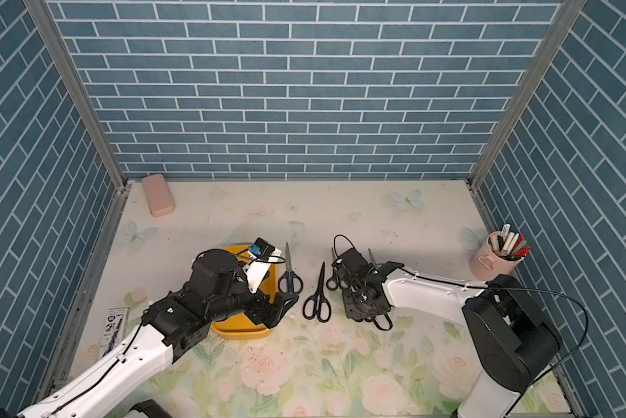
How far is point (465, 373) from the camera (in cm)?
85.2
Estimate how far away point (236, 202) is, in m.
1.179
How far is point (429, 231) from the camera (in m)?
1.121
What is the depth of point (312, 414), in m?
0.796
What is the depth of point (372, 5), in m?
0.850
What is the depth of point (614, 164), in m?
0.754
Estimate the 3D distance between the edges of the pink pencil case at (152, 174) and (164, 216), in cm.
17.1
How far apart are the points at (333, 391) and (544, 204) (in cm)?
70.9
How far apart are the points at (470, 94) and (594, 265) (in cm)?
52.0
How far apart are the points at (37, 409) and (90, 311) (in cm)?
56.0
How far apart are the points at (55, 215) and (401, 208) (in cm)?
97.0
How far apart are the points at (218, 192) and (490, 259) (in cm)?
80.5
